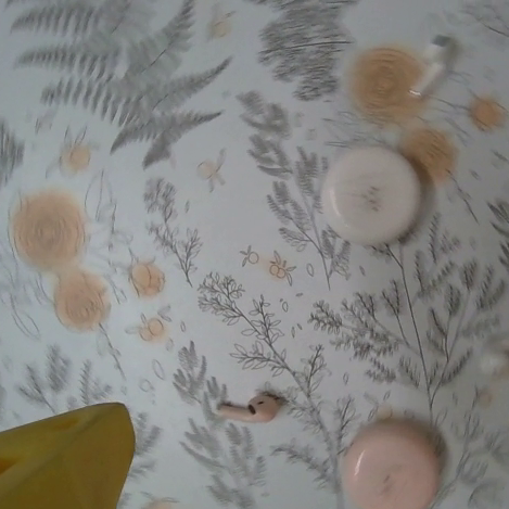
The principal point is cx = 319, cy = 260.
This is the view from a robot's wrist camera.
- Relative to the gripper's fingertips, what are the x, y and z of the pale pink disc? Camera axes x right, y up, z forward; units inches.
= 1.4, -2.5, 4.6
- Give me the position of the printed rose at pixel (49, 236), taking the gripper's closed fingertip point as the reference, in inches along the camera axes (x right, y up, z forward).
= -5.7, 1.9, 5.1
